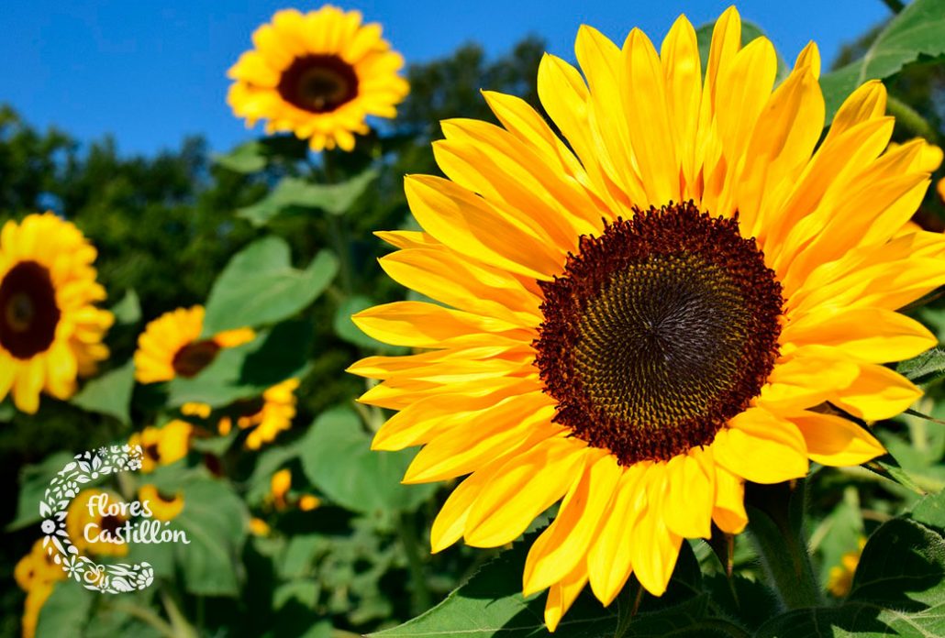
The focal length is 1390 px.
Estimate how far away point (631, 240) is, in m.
0.635
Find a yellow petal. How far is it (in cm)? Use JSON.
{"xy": [861, 333], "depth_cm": 55.4}
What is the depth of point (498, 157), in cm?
61.8
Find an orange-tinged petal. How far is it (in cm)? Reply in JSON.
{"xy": [572, 525], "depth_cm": 58.6}
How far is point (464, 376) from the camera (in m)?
0.622
